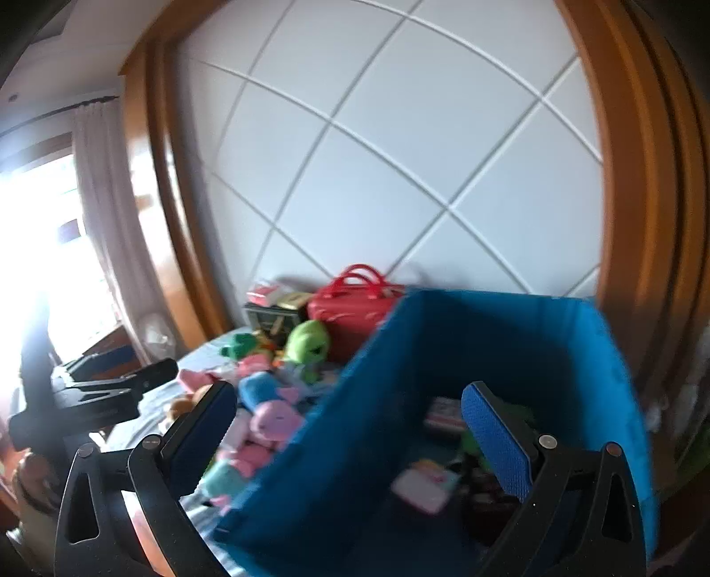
[request] depth from camera for point 158,244
Don't use digits.
[reply] one hundred eleven centimetres
[request] depth from camera for point 368,374
Don't use digits.
[reply] thirty-nine centimetres
[request] depth from camera for point 556,255
Don't use digits.
[reply] fifty-seven centimetres
[request] depth from camera for point 546,168
Don't use digits.
[reply] forty-nine centimetres
[request] depth from camera for point 213,268
Don't use digits.
[reply] one hundred eighteen centimetres
